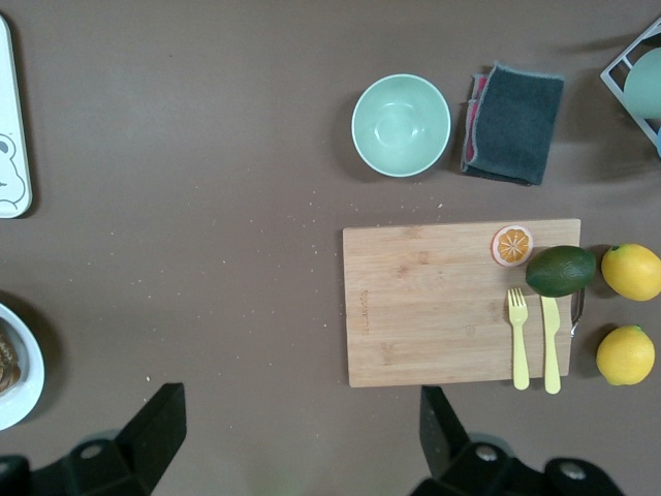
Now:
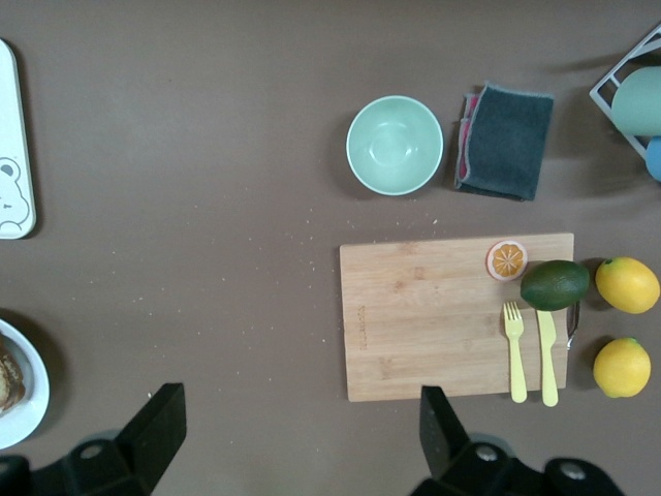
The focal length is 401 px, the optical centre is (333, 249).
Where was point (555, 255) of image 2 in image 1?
[561, 241]
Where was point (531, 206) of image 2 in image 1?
[538, 190]
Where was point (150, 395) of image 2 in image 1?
[149, 382]
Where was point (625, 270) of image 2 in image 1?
[632, 256]
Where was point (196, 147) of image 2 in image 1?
[197, 125]
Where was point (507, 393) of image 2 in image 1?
[509, 380]
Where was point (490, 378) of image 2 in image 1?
[492, 365]
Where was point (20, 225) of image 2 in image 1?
[15, 204]
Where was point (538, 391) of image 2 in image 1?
[541, 378]
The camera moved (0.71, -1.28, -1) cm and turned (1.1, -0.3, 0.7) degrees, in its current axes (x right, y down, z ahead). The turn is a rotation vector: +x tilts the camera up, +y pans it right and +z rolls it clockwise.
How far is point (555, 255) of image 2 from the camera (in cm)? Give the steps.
Same point in image 1: (561, 241)
Lens distortion: small
Without the rotation = (561, 241) rotated by (-1.1, 0.3, -0.7) degrees = (564, 246)
Disparity in x = 564 − 555 = 9 px, too small to triangulate
Depth ≈ 56.1 cm
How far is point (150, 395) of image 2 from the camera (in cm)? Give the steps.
Same point in image 1: (149, 382)
Lens distortion: small
Without the rotation = (149, 382) rotated by (-1.1, 0.3, -0.7) degrees = (152, 393)
Disparity in x = 152 − 150 = 2 px, too small to triangulate
Depth ≈ 61.5 cm
